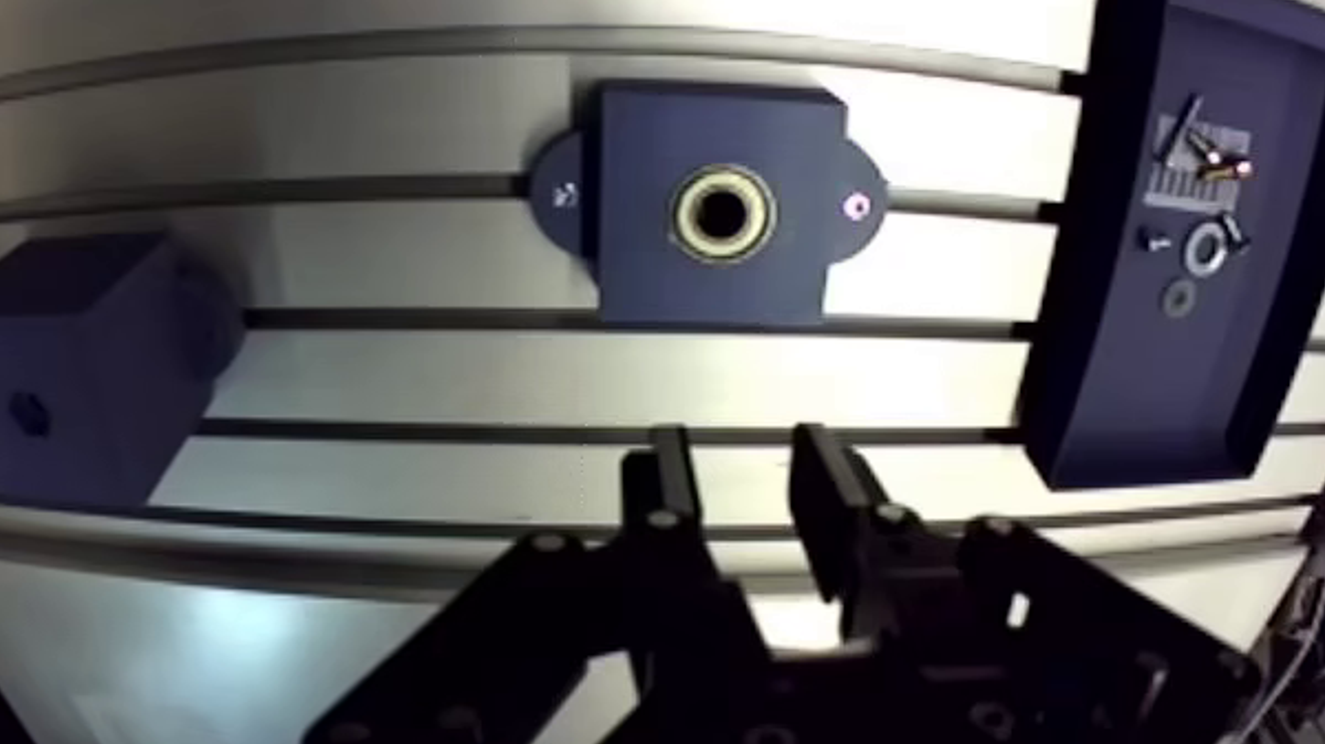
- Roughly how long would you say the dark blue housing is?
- 0.120 meters
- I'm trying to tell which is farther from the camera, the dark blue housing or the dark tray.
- The dark tray
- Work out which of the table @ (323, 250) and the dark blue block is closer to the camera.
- The dark blue block
